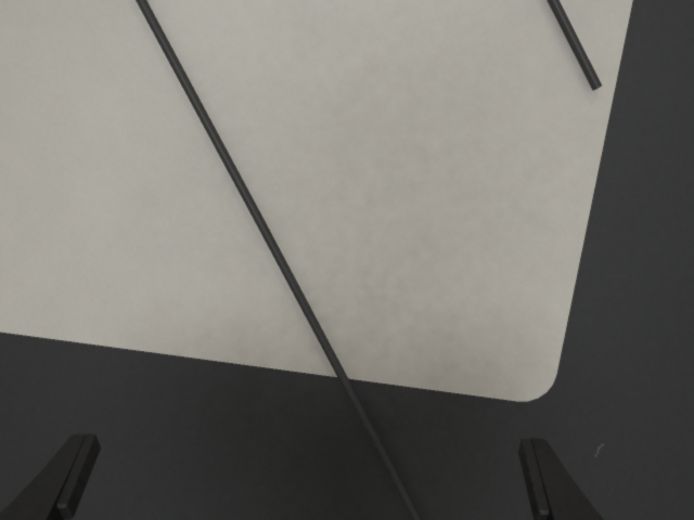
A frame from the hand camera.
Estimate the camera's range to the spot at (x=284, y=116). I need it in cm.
19.8
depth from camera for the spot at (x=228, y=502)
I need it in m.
0.224
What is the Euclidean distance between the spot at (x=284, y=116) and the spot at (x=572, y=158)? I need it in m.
0.091
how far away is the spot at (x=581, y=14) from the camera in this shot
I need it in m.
0.190
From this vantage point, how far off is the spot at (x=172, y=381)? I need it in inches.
8.5
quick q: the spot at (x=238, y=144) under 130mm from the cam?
nope
